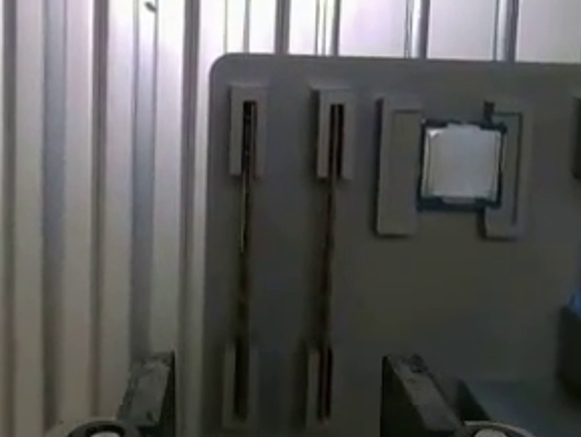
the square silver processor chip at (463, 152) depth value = 33.5 cm
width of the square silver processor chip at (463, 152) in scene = 3.3 cm
